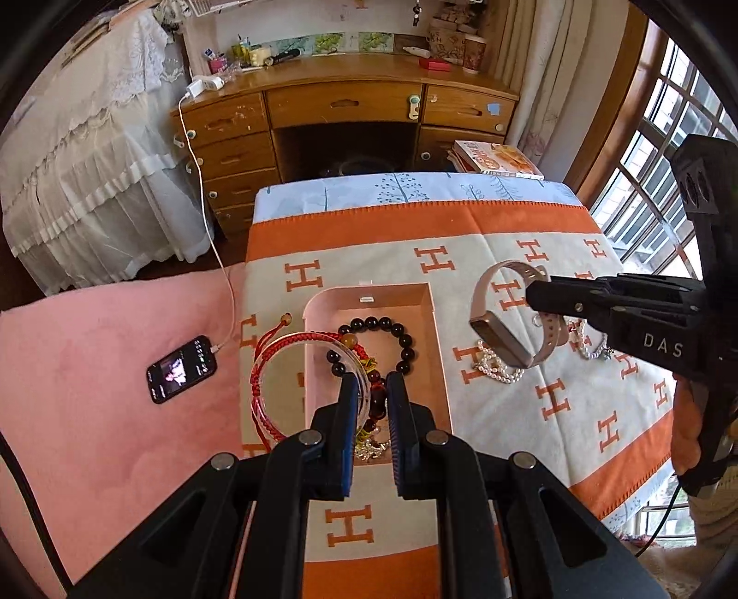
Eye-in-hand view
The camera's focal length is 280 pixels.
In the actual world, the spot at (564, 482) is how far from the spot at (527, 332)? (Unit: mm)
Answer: 201mm
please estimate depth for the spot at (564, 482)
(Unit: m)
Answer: 0.23m
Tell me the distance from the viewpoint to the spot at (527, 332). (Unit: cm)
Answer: 32cm
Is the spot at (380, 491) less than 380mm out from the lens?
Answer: yes
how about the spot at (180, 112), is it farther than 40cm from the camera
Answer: yes
